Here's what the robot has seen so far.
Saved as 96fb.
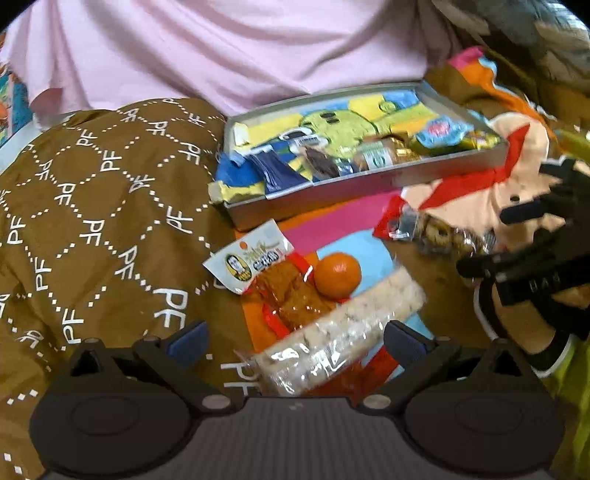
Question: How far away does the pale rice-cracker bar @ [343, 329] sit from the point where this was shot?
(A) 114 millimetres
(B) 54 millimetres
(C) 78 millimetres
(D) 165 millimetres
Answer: D

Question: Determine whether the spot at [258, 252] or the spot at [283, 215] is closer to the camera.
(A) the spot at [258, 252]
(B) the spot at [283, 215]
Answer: A

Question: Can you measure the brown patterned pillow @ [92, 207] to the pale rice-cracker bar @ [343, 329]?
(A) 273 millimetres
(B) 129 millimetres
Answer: A

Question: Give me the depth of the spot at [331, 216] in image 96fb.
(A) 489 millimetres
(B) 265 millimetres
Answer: B

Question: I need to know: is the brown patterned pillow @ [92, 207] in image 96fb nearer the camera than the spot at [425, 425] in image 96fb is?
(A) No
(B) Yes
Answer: A

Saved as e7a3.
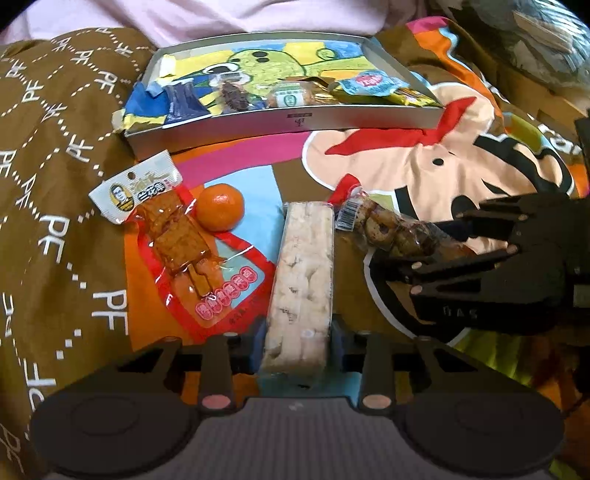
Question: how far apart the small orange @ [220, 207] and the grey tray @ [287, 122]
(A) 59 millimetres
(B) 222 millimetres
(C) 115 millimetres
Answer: C

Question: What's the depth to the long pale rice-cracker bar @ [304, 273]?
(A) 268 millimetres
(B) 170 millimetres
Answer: B

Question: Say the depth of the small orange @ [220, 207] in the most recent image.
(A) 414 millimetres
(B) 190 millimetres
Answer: B

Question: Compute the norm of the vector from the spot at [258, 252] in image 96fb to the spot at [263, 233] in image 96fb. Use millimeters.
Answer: 20 millimetres.

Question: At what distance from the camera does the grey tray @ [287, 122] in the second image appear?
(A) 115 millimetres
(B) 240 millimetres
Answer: B

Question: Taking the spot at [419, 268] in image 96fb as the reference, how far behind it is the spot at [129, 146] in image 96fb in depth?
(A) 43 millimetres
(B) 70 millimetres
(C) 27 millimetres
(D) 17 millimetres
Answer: A

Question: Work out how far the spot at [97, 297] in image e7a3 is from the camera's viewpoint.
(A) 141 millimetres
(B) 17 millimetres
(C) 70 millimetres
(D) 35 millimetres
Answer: A

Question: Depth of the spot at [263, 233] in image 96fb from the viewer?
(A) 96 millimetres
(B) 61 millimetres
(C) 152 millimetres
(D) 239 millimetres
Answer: D

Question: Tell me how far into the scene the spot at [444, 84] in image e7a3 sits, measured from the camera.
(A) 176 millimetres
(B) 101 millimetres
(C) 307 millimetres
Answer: C

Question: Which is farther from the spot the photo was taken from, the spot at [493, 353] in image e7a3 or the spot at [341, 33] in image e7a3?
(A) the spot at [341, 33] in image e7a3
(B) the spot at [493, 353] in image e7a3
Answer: A

